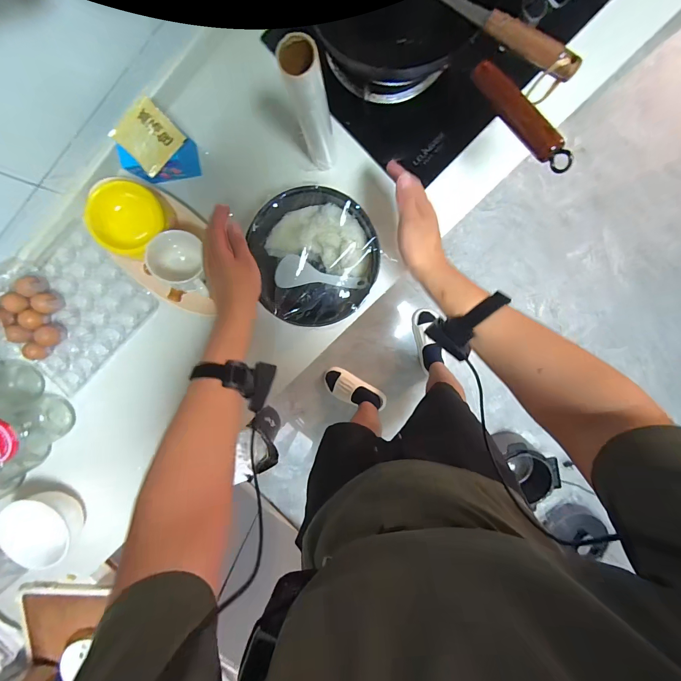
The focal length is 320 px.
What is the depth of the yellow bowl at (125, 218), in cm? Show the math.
Opposite edges: (83, 218), (166, 218)
Actual size ≈ 14.5 cm
Apparent size = 166 − 83 = 83 px
Distance from the camera = focal length × actual size / apparent size = 320 × 14.5 / 83 = 55.9 cm
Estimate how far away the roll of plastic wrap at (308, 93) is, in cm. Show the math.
Opposite edges: (289, 33), (330, 169)
Actual size ≈ 21.2 cm
Apparent size = √((330 − 289)² + (169 − 33)²) = 142 px
Distance from the camera = focal length × actual size / apparent size = 320 × 21.2 / 142 = 47.8 cm
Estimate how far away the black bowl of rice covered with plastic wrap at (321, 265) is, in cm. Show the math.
Opposite edges: (313, 185), (313, 328)
Actual size ≈ 25.0 cm
Apparent size = 328 − 185 = 143 px
Distance from the camera = focal length × actual size / apparent size = 320 × 25.0 / 143 = 55.9 cm
